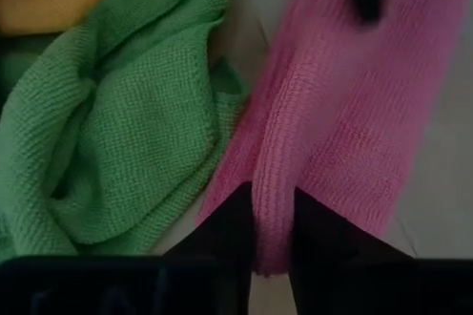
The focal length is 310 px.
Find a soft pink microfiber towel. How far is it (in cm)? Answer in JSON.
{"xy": [327, 138], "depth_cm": 11.8}
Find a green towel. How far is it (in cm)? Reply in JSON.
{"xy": [87, 113], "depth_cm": 12.7}
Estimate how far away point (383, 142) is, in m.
0.12
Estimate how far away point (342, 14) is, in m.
0.10
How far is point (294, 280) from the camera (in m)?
0.09
